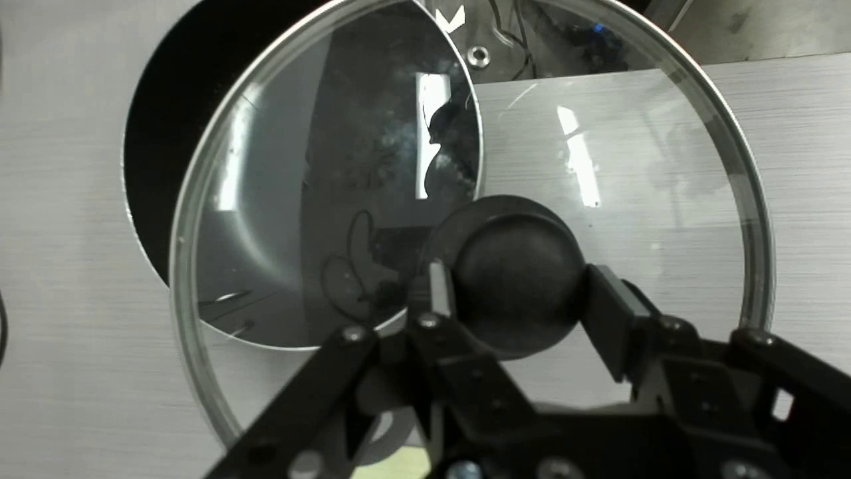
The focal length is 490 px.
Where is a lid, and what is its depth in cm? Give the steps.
Pixel: (359, 140)
Edges: (171, 246), (737, 124)
Size in pixels = sqrt((737 - 171)**2 + (246 - 124)**2) = 579 px
True size ~ 24.8 cm
Distance = focal length * true size / size in pixels = 490 * 24.8 / 579 = 21.0 cm
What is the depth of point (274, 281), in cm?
21.4
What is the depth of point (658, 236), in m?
0.376
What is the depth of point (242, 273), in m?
0.213
